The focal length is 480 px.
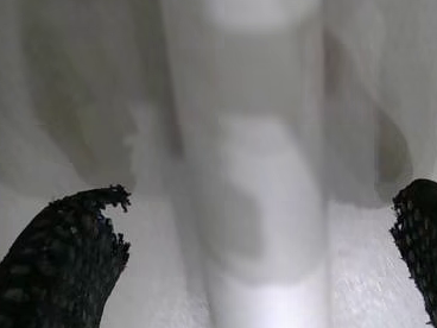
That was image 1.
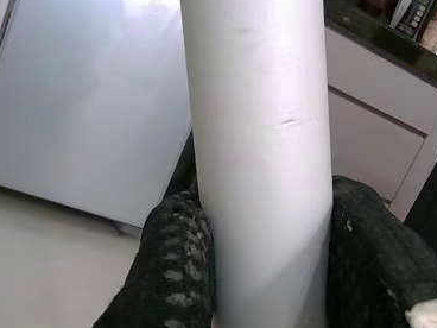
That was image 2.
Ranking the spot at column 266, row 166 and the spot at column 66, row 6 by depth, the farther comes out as the spot at column 66, row 6.
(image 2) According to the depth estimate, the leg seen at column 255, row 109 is 80mm from the camera.
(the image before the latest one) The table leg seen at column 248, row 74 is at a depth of 71mm.
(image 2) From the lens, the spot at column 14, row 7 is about 954mm away.
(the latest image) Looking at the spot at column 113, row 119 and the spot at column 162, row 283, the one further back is the spot at column 113, row 119.
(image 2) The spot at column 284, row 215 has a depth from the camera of 80mm.
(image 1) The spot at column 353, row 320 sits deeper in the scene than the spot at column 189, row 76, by 40mm.
